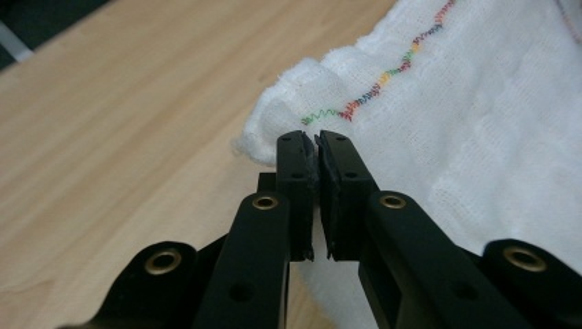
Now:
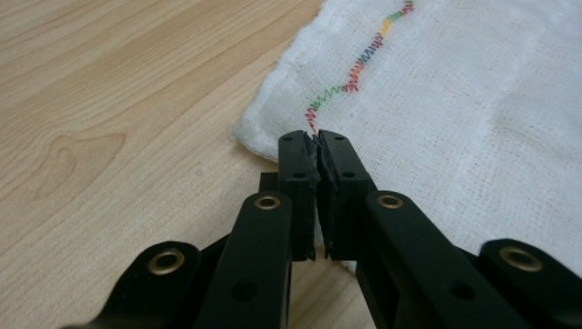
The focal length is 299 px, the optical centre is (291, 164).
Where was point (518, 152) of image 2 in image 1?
hidden
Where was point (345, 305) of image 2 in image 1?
out of view
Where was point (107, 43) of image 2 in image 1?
[40, 204]
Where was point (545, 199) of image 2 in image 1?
hidden
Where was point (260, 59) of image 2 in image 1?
[154, 195]
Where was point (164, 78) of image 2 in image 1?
[82, 226]
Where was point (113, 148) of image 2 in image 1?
[43, 294]
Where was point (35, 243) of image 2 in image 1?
out of view
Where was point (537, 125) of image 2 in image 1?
hidden
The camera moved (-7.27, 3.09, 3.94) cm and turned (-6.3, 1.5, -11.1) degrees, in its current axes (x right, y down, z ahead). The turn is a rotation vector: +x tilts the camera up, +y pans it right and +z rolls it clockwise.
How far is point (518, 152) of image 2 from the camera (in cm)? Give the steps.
Same point in image 1: hidden, so can't triangulate
Estimated depth: about 12.5 cm
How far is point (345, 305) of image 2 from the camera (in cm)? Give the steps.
Same point in image 1: out of view, so can't triangulate
Estimated depth: about 10.0 cm
